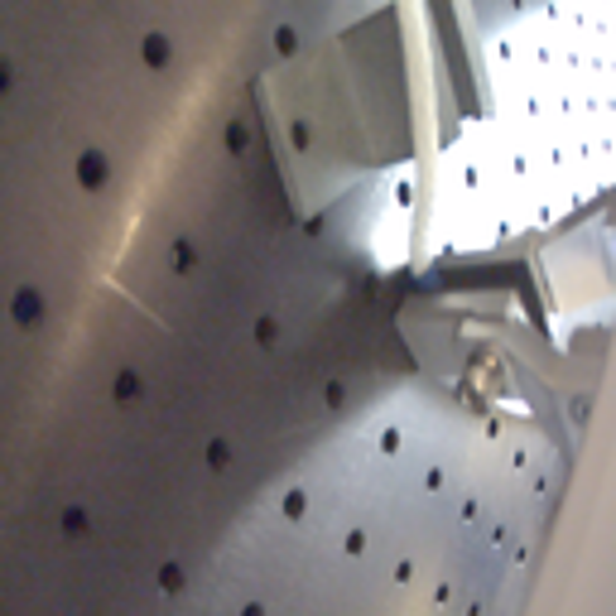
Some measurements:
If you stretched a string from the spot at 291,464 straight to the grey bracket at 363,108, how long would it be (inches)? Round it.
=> 3 in.
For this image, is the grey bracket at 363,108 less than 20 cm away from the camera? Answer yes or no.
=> Yes.
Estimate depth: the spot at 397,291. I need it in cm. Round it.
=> 14 cm.
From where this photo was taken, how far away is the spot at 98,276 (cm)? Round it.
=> 9 cm.
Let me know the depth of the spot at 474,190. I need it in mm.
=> 163 mm.
